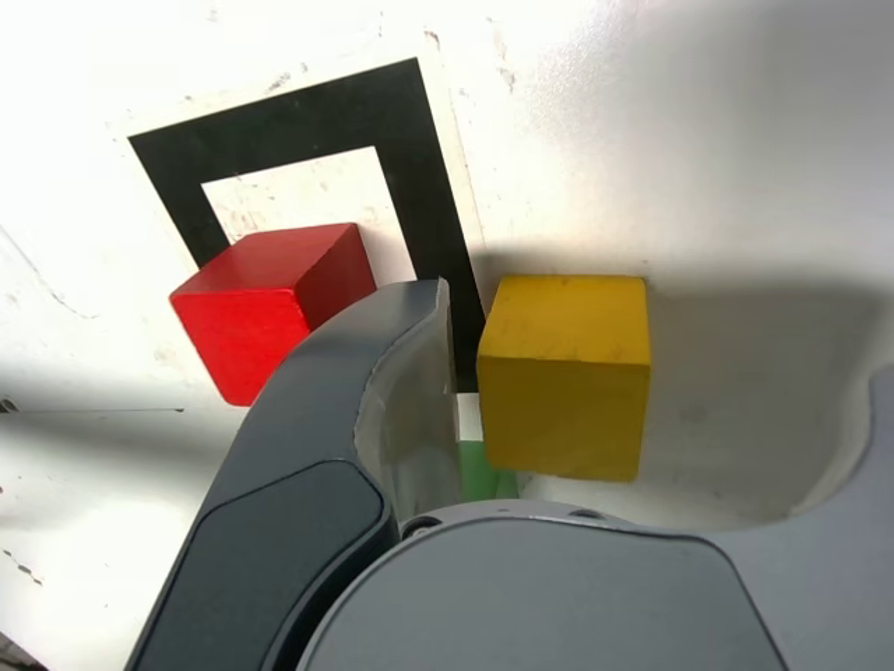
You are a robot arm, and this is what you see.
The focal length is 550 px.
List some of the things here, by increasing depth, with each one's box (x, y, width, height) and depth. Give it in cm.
1. yellow cube: [478, 275, 173, 206]; 12.3 cm
2. red cube: [170, 224, 206, 181]; 14.1 cm

